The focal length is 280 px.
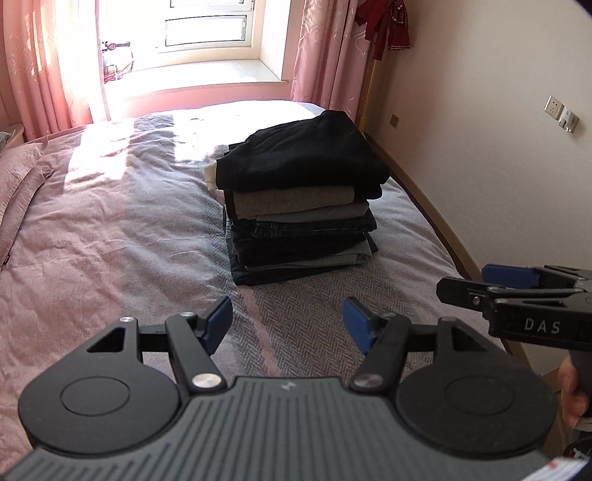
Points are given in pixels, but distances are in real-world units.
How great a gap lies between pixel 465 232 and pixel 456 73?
924 millimetres

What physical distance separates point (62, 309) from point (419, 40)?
2.076 m

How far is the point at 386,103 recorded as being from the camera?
70.12 inches

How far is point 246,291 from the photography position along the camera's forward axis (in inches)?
20.96

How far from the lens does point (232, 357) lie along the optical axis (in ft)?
1.436

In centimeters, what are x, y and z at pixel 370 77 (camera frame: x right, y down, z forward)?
(54.1, -107.3, 156.7)

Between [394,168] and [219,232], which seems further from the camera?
[394,168]

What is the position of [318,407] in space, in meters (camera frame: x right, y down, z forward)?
(0.006, 0.037, 0.053)

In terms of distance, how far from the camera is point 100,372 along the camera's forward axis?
5.5cm

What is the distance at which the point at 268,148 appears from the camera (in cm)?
51.0

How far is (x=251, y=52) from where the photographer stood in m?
1.921

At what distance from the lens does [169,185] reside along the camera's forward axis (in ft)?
2.348

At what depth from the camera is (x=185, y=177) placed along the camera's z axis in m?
0.744

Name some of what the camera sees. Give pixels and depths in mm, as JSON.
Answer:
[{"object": "black garment", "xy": [303, 155], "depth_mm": 476}, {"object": "bed", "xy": [110, 229], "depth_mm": 600}]

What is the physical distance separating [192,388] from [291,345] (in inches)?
17.26

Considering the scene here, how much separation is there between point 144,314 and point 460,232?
163.6 centimetres

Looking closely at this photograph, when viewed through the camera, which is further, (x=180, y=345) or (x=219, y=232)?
(x=219, y=232)

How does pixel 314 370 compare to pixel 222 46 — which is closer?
pixel 314 370
